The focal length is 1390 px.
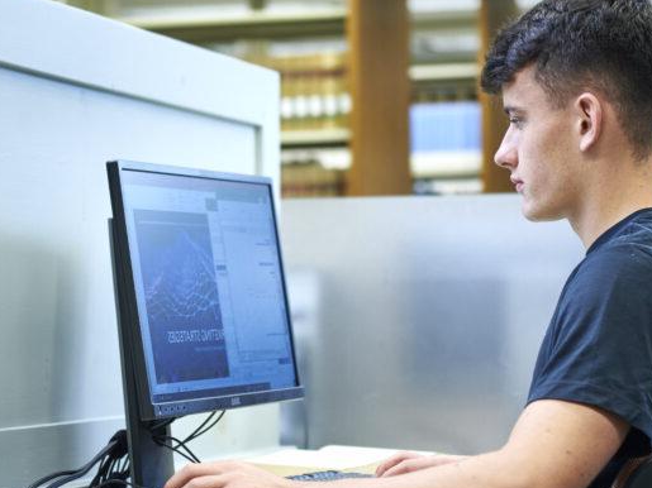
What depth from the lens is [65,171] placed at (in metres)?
1.78

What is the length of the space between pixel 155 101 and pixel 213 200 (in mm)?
259

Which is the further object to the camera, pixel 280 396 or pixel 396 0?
pixel 396 0

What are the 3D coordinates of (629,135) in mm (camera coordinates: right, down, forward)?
(347, -124, 1591)

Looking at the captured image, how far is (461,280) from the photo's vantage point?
7.54 ft

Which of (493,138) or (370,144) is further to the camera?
(493,138)

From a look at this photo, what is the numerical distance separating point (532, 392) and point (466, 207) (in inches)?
36.5

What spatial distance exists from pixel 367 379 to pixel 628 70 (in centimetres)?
91

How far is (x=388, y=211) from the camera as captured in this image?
236 centimetres

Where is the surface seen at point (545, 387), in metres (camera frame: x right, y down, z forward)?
(0.22, 0.14, 1.37)

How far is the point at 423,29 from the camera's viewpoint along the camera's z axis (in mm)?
9341

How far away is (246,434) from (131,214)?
748 mm

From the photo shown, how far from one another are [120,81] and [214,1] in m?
6.57

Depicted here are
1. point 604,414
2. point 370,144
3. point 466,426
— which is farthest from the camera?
point 370,144

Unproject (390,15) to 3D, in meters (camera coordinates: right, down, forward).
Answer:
(0.25, -0.88, 5.39)

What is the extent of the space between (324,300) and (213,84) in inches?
17.0

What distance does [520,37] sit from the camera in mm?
1660

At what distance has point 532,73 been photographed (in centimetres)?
164

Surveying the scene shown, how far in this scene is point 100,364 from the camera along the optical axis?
1.84 m

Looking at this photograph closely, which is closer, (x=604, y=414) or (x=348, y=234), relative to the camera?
(x=604, y=414)

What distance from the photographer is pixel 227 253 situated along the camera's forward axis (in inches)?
71.7

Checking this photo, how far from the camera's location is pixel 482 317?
2286 millimetres

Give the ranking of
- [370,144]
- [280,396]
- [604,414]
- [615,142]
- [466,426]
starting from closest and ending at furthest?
[604,414] → [615,142] → [280,396] → [466,426] → [370,144]
